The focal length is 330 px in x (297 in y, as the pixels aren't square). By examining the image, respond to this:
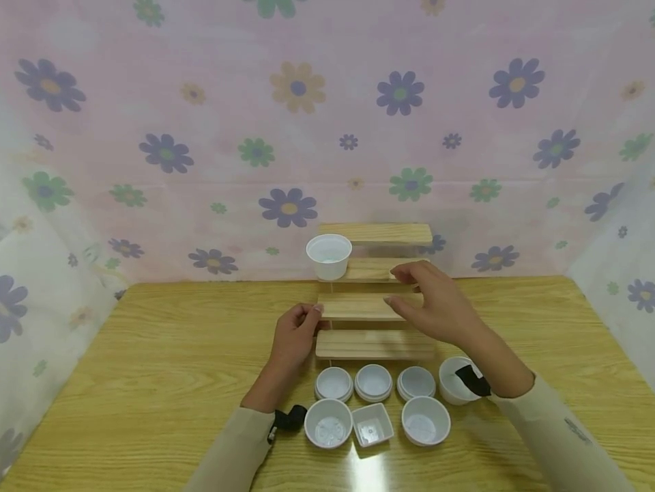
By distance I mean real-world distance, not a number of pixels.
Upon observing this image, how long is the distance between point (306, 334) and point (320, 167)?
0.291 m

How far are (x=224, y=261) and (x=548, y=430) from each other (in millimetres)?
607

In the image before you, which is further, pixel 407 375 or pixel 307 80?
pixel 407 375

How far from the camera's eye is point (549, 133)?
0.462 metres

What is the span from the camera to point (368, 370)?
53.5cm

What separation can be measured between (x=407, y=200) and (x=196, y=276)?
0.489m

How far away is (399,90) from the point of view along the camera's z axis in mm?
425

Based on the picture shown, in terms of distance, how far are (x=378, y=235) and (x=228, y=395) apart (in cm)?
39.2

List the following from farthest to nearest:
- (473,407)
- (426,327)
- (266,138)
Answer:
(473,407)
(266,138)
(426,327)

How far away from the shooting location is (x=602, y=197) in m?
0.547

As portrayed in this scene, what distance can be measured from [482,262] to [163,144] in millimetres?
630

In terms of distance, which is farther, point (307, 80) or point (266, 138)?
point (266, 138)

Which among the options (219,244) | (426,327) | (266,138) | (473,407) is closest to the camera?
(426,327)

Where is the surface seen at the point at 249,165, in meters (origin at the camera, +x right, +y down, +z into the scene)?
(-0.119, -0.137, 0.512)

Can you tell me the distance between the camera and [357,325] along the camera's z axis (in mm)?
559

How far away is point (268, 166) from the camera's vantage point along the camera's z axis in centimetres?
51.2

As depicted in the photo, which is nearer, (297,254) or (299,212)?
(299,212)

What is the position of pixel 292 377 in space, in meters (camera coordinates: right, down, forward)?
(-0.053, 0.222, 0.503)

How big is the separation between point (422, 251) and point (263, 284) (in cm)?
36.0

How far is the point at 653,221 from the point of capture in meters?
0.513

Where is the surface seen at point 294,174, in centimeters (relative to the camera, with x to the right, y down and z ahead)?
(-5.1, -12.6, 52.4)

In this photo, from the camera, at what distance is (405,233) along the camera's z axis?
1.887 feet

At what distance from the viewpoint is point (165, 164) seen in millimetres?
516
